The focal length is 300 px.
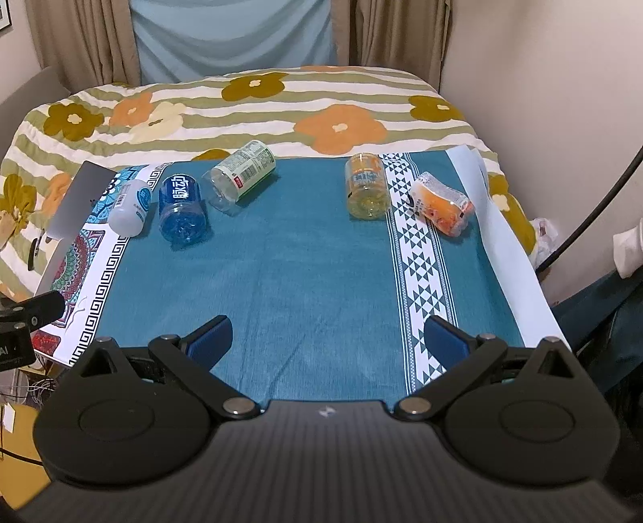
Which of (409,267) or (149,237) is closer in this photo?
(409,267)

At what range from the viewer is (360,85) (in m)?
1.067

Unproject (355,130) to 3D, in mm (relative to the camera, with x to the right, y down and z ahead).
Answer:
(92, -374, 883)

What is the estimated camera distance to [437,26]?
3.441ft

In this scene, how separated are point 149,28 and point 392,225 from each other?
1708 millimetres

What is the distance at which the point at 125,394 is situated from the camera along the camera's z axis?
51 millimetres

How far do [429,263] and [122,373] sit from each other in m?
0.365

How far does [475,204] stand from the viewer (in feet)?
1.347

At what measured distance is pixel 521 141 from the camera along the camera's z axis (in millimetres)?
799

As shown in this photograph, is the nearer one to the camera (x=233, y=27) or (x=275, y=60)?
(x=233, y=27)

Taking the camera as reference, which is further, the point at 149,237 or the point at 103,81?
the point at 103,81

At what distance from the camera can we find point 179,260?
0.378m

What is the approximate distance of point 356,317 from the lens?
0.332 m

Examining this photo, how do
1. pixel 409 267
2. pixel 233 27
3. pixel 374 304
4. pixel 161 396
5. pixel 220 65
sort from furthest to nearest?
1. pixel 220 65
2. pixel 233 27
3. pixel 409 267
4. pixel 374 304
5. pixel 161 396

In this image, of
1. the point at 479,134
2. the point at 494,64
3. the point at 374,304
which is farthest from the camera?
the point at 479,134

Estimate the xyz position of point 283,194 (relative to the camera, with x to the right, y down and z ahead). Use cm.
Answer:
(-6.5, -8.5, 45.0)

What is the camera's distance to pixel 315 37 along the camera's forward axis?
4.292 ft

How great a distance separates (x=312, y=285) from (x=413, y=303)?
0.122 m

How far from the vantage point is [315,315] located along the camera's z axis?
0.334m

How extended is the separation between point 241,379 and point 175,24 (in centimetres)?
172.5

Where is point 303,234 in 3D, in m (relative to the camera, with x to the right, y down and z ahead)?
(-0.030, -0.021, 0.403)

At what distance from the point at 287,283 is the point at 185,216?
0.529ft

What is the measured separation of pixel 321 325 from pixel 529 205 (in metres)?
0.868
